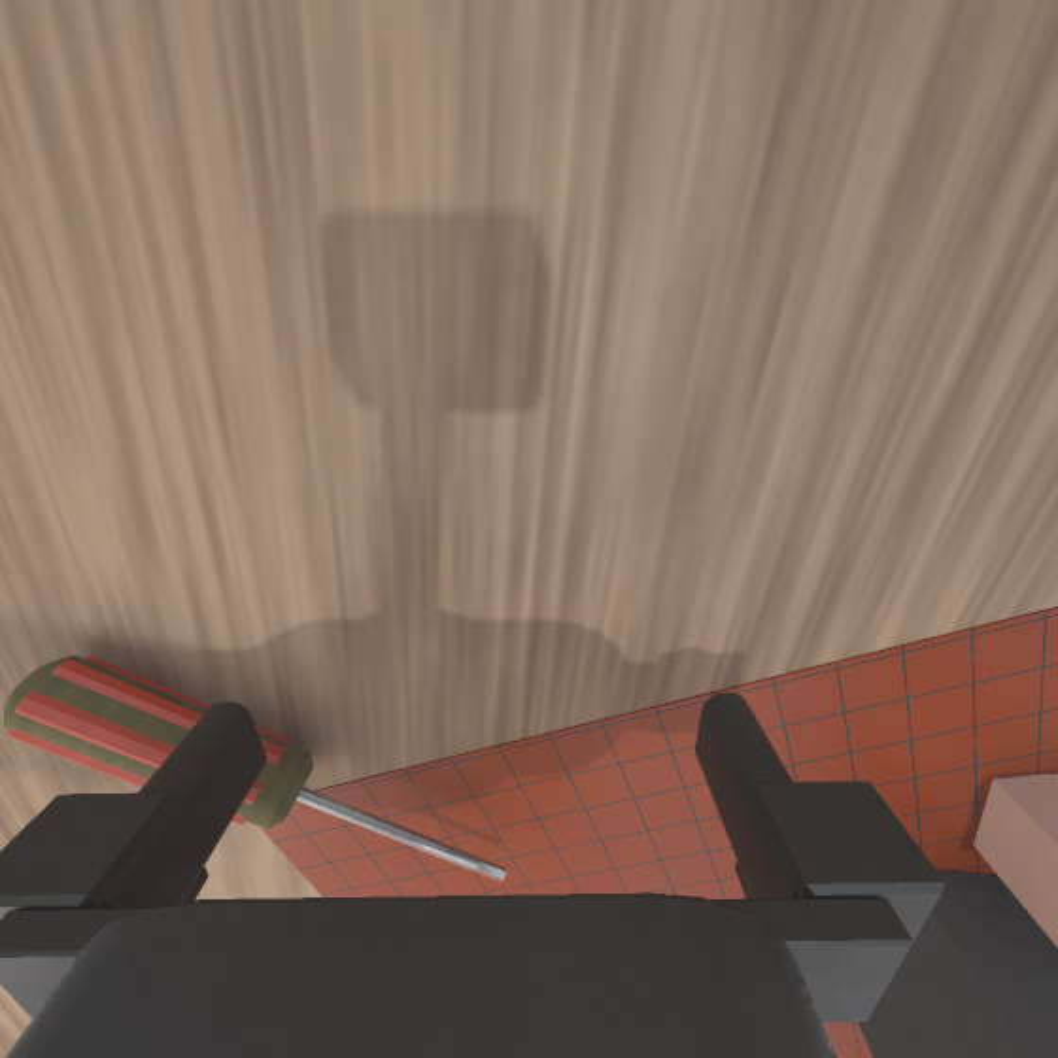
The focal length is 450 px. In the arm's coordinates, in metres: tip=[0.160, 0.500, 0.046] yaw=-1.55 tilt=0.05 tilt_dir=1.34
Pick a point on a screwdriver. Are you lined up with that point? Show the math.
Screwdriver: at (146, 728)
Where the gripper would land: (488, 672)
Offset right in the image ≈ -0.092 m
Offset up in the image ≈ -0.005 m
Image right, in the arm's axes = (cos(yaw), sin(yaw)) = (cos(-1.55), sin(-1.55)) = (0.021, -1.000)
Image up, in the arm's axes = (-sin(yaw), cos(yaw)) = (1.000, 0.021)
Move = offset right × image right + offset up × image up = -0.092 × (0.021, -1.000) + (-0.005) × (1.000, 0.021) = (-0.007, 0.092) m
Goal = tip + move = (0.160, 0.500) + (-0.007, 0.092) = (0.153, 0.592) m
Distance to move = √((-0.007)² + 0.092²) = 0.092 m
Lined up (within 0.02 m)? 0.092 ≥ 0.02, so no
